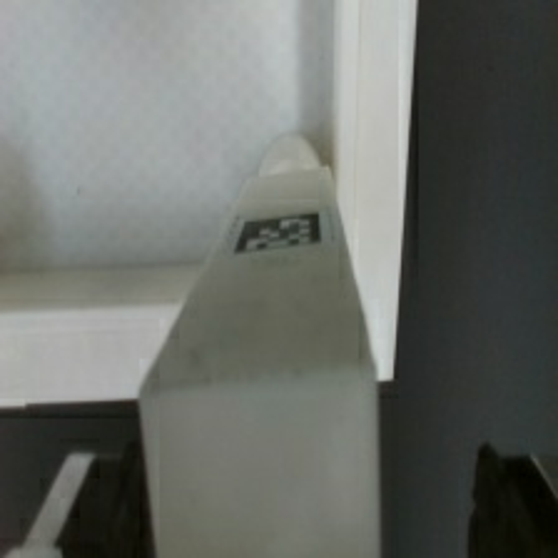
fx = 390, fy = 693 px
the surface at (494, 389)–the surface at (477, 165) distance = 2.9 in
the surface at (160, 222) or the surface at (379, 183) farther away = the surface at (160, 222)
lens-to-surface at (494, 389) distance = 8.5 in
the surface at (41, 73) depth (from camera) = 6.8 in
